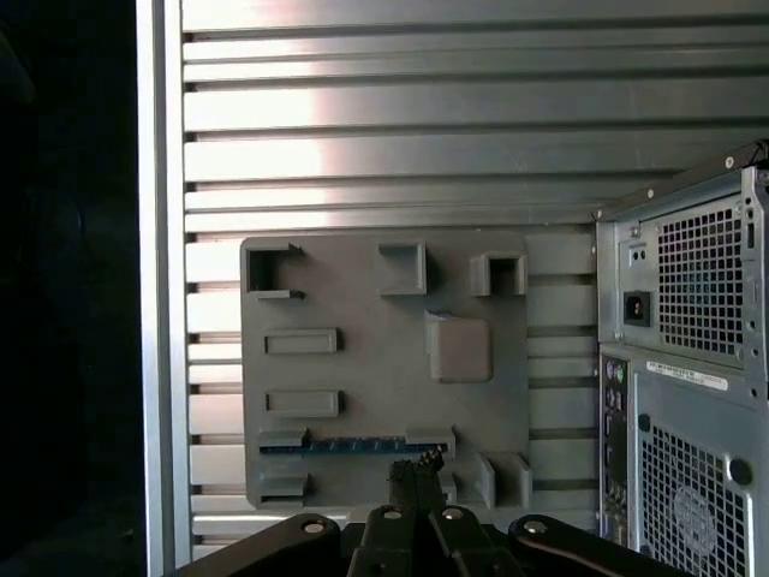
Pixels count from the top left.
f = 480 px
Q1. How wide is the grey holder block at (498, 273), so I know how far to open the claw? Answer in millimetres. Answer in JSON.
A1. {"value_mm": 41}

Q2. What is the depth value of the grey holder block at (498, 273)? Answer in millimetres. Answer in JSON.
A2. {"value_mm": 351}

